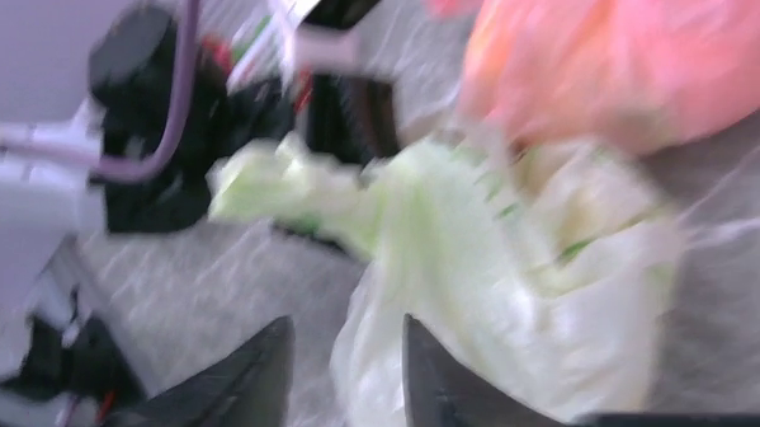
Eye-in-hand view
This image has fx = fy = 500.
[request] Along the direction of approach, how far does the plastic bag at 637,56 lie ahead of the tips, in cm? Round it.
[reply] 21cm
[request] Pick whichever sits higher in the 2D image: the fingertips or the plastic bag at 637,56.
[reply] the plastic bag at 637,56
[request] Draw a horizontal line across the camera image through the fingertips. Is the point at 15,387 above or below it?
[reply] below
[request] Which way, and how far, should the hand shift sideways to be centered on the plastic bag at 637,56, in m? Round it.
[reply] 0.17m right
